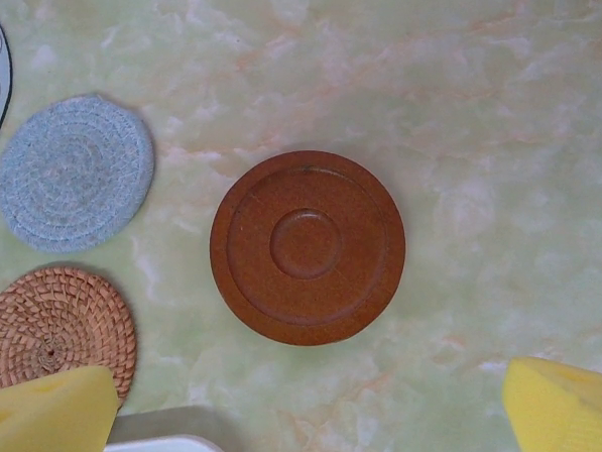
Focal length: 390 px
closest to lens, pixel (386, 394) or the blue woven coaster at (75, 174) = pixel (386, 394)
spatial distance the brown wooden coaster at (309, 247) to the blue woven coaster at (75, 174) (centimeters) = 15.9
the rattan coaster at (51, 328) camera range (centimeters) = 23.5
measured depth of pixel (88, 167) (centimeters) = 25.0
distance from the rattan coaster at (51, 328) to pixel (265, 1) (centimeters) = 25.0
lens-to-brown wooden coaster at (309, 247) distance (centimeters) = 22.3
